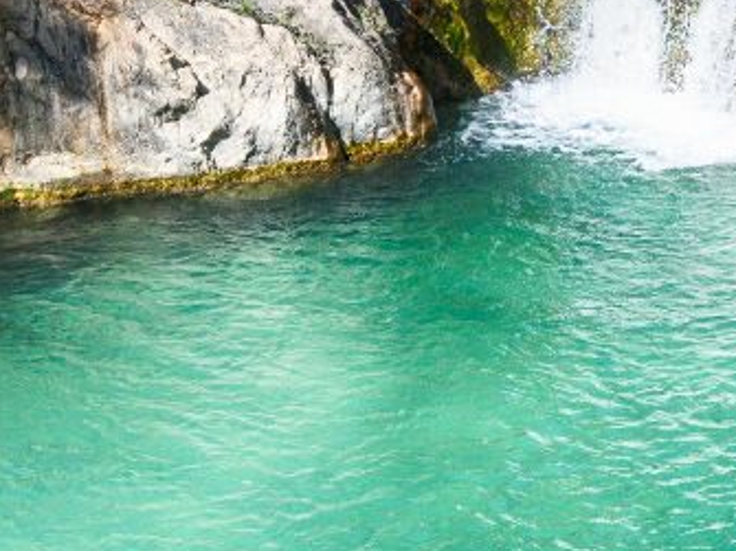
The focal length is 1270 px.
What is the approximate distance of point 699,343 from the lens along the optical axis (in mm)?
11174

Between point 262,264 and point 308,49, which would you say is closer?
point 262,264

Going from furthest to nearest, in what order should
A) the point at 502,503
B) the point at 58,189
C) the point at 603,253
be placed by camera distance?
1. the point at 58,189
2. the point at 603,253
3. the point at 502,503

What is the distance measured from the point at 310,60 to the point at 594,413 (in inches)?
309

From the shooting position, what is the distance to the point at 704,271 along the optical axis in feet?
41.4

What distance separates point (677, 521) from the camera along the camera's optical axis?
28.8 ft

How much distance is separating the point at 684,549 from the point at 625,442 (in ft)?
4.68

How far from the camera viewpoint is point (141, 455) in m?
10.2

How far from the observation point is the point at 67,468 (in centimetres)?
1013

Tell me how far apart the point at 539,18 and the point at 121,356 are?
1044 centimetres

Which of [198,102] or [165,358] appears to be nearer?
[165,358]

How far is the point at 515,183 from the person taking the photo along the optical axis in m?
15.6

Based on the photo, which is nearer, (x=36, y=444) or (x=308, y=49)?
(x=36, y=444)

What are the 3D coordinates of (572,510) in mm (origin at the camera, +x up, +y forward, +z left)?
(-1664, 9042, -1451)

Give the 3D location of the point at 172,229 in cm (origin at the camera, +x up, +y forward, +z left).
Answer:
(54, 1480, 216)

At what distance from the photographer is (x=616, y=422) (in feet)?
33.1

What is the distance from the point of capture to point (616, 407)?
33.8 ft

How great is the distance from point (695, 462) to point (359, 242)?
5.66 metres

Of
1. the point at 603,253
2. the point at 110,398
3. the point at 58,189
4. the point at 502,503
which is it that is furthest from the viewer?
the point at 58,189

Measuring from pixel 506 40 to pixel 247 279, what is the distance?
806cm

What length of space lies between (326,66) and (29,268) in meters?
4.84

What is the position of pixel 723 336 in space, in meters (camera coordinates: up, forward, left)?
(-0.57, 11.26, -3.21)

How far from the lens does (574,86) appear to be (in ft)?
63.3
